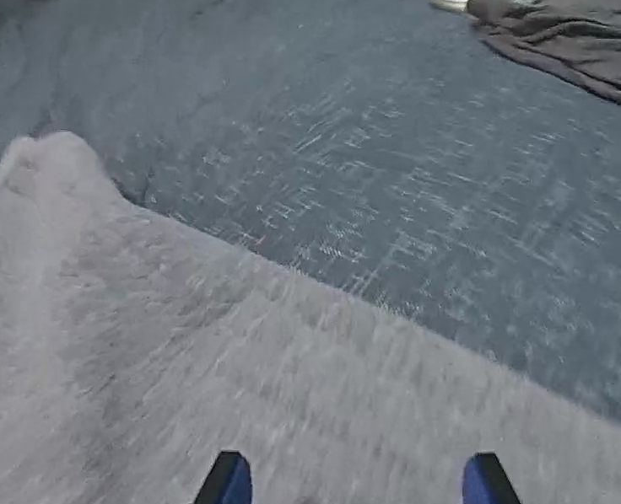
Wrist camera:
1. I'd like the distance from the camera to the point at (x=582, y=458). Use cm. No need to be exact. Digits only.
13
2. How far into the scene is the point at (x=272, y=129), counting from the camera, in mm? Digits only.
318
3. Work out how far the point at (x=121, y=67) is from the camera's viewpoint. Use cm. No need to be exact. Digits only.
44
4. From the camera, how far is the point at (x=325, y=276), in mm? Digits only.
231
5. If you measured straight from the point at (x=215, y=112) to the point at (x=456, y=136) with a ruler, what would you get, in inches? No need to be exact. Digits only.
6
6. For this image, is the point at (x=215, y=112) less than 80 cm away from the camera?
yes
